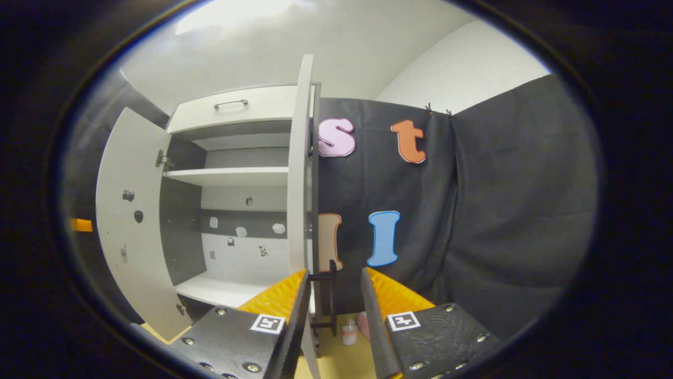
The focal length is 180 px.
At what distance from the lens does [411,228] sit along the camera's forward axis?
0.544 m

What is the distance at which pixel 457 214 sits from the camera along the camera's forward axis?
1.754ft

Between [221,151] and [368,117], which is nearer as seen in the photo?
[221,151]

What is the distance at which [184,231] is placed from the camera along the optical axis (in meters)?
0.351

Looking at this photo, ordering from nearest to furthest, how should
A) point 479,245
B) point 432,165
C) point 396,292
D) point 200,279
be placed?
point 396,292 < point 200,279 < point 479,245 < point 432,165

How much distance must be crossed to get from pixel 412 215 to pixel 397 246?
0.129 m

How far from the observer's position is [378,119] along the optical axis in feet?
1.988

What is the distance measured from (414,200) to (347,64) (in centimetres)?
146.5

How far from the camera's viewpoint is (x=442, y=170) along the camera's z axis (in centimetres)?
57.0

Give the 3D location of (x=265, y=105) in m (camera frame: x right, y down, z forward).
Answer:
(-0.147, -0.200, 0.312)

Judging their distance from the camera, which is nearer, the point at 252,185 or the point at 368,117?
the point at 252,185

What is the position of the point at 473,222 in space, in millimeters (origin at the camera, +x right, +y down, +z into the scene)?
(464, 120, 459)

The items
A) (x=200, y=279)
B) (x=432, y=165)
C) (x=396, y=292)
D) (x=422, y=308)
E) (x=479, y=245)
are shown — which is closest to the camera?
(x=422, y=308)

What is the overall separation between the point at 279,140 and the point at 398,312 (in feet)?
1.541

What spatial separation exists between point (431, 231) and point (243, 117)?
0.654 metres

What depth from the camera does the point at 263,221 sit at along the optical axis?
0.488 meters

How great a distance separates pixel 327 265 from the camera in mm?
497

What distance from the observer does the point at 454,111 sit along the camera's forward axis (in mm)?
687

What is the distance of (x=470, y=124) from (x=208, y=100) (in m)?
0.912

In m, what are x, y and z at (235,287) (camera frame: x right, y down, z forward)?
(-0.302, 0.326, 0.390)

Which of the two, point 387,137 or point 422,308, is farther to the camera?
point 387,137

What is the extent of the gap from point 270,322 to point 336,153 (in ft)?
1.751

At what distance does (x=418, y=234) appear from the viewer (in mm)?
536
